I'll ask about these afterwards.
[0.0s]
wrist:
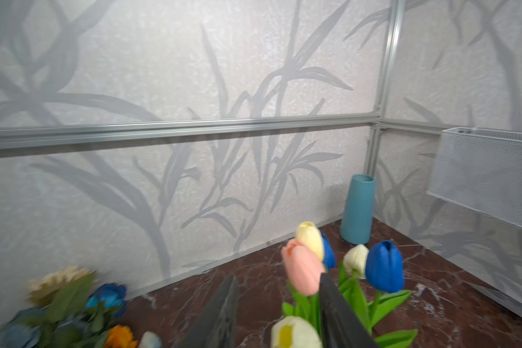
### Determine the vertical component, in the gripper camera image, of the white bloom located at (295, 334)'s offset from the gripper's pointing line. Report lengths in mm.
down: 58

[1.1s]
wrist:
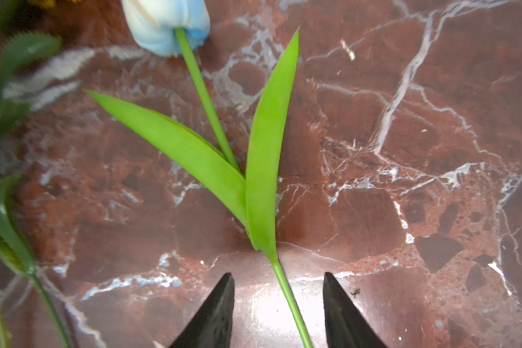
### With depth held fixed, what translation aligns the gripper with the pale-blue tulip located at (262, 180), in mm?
left: 7 / up: 42

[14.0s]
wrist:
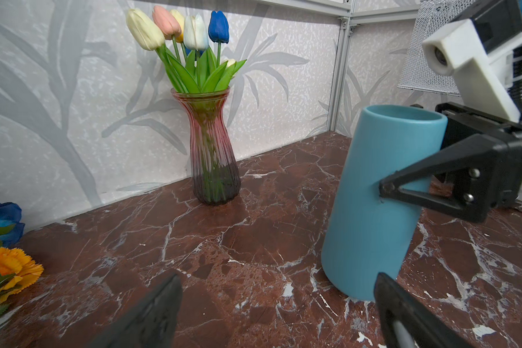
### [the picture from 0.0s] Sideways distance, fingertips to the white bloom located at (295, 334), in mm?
right: 13

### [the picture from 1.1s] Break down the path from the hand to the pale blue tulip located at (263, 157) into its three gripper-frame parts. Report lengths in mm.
left: 6 / up: 52 / forward: 26

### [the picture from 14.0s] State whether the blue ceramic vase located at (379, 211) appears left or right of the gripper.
right

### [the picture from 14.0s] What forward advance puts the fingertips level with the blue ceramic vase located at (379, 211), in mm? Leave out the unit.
95

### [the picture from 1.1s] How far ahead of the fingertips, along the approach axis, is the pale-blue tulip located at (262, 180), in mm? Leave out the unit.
23

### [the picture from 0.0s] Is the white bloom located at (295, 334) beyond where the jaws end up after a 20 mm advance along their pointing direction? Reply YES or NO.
NO.

